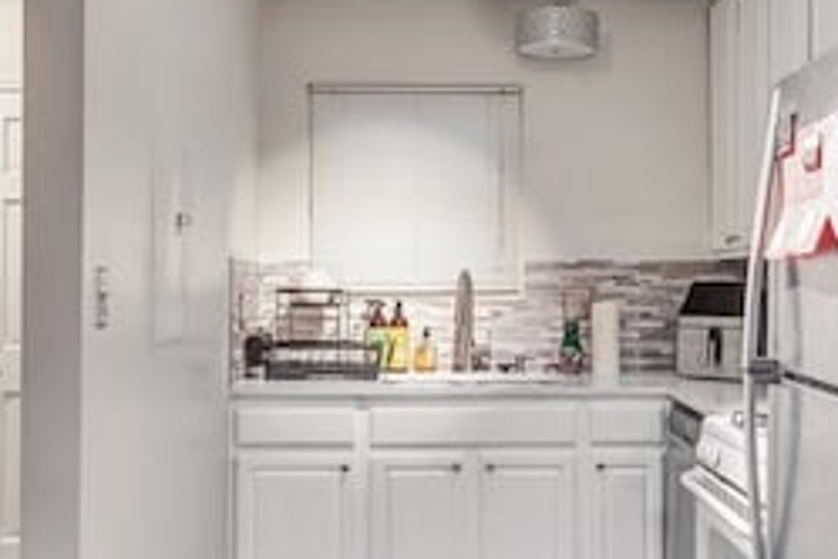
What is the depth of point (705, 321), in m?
4.00
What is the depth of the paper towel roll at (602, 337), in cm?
396.5
